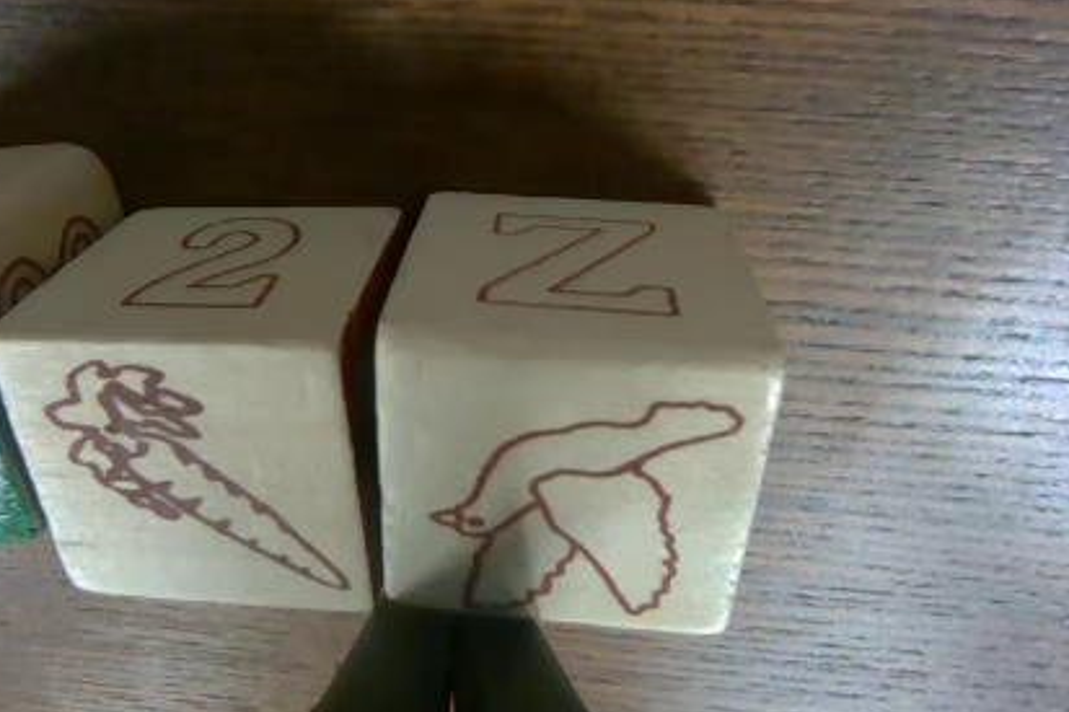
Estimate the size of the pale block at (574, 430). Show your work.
Actual size: about 4.0 cm
Edge pixels: (562, 620), (590, 202)
Size in the image = sqrt((590 - 562)^2 + (620 - 202)^2) = 419 px
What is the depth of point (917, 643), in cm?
10.9
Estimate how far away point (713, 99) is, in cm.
8.2
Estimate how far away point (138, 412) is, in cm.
7.0
